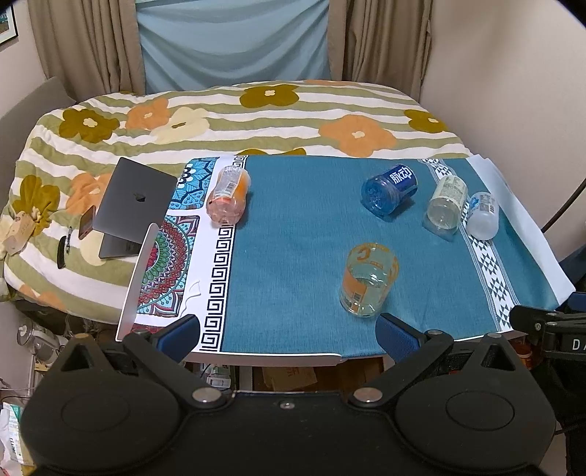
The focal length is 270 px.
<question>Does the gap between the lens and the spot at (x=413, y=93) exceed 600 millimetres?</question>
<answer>yes</answer>
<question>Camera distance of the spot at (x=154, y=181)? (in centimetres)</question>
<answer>72.4</answer>
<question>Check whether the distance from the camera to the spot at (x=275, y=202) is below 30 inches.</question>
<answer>yes</answer>
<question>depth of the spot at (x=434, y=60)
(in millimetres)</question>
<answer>1030</answer>
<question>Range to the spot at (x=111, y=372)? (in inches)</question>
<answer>2.4</answer>
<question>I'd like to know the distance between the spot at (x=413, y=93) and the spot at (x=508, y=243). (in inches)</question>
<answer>52.2</answer>
